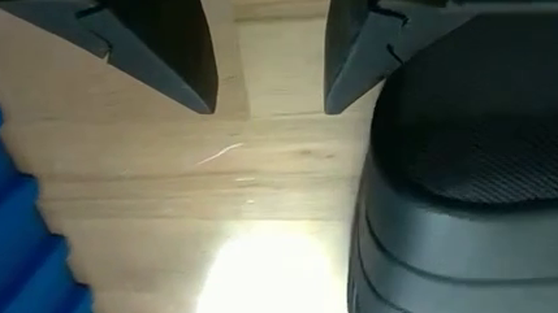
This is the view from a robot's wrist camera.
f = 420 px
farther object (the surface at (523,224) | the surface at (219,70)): The surface at (219,70)
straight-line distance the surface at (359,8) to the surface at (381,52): 0.009 metres
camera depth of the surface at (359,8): 0.065 metres
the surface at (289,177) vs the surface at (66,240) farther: The surface at (66,240)
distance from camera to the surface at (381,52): 0.070 metres
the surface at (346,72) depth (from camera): 0.079 metres
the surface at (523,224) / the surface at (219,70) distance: 0.097 metres
